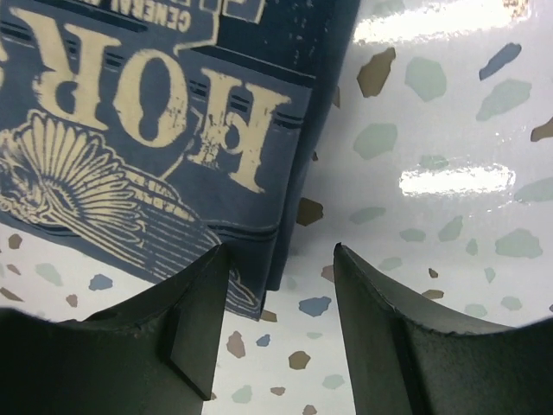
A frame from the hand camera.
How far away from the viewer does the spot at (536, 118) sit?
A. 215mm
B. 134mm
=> B.
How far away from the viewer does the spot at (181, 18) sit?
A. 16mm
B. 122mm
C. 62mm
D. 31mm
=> B.
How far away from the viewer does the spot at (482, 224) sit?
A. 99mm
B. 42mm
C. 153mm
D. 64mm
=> C.
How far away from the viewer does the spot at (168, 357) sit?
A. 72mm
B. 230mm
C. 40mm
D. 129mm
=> A.
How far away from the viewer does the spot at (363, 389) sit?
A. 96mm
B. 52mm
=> A.
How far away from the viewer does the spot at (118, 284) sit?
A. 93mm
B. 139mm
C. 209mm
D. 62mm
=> C.
